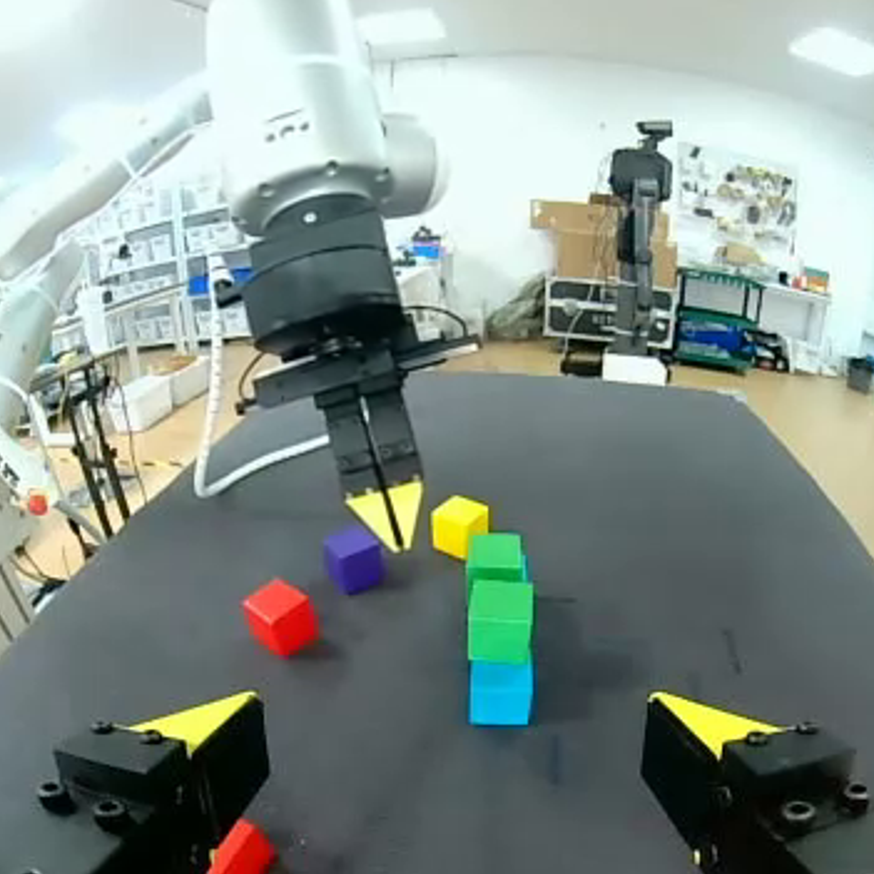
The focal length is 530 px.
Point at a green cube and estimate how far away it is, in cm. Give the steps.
Pixel: (499, 603)
Opposite edges: (500, 581), (500, 661)
Span in the image = 661 - 581 = 80 px
True span ~ 3.9 cm
Depth = focal length * true span / span in the image = 530 * 3.9 / 80 = 25.8 cm
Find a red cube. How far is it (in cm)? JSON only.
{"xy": [277, 611], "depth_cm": 28.4}
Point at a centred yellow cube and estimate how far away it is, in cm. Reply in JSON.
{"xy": [461, 516], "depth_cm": 37.5}
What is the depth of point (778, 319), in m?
3.903
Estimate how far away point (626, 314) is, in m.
2.485
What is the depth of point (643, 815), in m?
0.207
